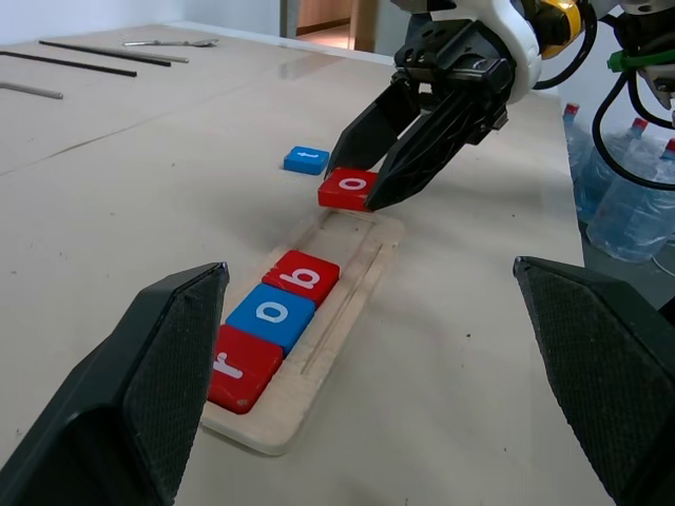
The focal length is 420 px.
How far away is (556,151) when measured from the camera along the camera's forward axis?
16.96 inches

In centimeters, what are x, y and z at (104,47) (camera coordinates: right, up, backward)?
(-36.5, 31.9, -62.9)

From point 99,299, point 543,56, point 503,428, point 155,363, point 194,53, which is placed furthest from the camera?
point 194,53

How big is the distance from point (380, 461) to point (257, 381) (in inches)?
2.07

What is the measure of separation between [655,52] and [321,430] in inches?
12.29

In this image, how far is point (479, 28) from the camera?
0.668 ft

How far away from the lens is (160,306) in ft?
0.241

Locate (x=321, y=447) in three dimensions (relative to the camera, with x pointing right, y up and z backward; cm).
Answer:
(-0.7, -7.0, -14.9)

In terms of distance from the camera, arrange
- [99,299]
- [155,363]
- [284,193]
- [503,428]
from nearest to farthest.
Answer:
1. [155,363]
2. [503,428]
3. [99,299]
4. [284,193]

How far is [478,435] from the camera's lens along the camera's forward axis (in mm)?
158

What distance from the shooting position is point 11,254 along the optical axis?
8.62 inches

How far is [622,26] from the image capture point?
0.270 metres

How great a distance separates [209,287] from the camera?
93 millimetres

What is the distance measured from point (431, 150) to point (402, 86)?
59 mm

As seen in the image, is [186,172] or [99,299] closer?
[99,299]

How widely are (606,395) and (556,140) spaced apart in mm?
463

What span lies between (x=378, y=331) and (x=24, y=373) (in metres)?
0.149

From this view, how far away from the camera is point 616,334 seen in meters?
0.067

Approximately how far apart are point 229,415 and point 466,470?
8.7cm

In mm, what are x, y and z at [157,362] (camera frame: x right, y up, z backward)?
(-30, -18, -67)

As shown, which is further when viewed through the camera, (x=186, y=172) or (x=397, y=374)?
(x=186, y=172)

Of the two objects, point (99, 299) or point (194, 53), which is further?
point (194, 53)

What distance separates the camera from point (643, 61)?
0.274 meters
